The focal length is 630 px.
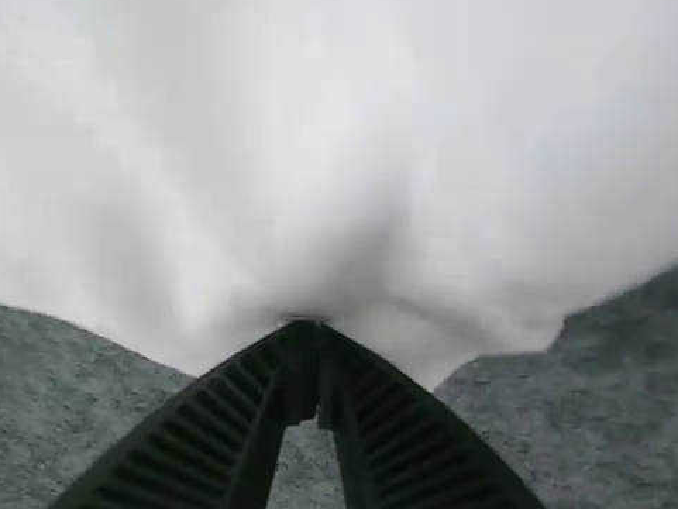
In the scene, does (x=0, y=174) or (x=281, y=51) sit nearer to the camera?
(x=281, y=51)

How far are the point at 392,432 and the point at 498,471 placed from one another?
0.017 metres

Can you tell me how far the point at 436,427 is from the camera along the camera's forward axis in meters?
0.100

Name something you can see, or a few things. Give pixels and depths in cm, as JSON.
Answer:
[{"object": "white shirt", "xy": [346, 112], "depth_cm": 10.8}]

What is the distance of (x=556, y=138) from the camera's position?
0.104m

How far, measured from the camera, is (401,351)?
0.140 meters

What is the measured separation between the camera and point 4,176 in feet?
0.421

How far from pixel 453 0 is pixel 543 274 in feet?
0.178

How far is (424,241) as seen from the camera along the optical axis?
0.120 metres

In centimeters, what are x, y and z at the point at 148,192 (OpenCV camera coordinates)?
(-3.8, -1.2, 12.7)

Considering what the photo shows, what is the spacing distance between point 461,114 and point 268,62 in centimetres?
3.3

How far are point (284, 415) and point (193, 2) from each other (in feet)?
0.240

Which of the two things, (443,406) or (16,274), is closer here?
(443,406)

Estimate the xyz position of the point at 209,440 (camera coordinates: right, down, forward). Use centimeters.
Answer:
(-1.9, 2.8, 9.7)

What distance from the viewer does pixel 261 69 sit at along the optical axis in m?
0.107

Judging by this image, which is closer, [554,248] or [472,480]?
[472,480]

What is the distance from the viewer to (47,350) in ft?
0.516

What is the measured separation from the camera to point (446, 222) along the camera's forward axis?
117mm
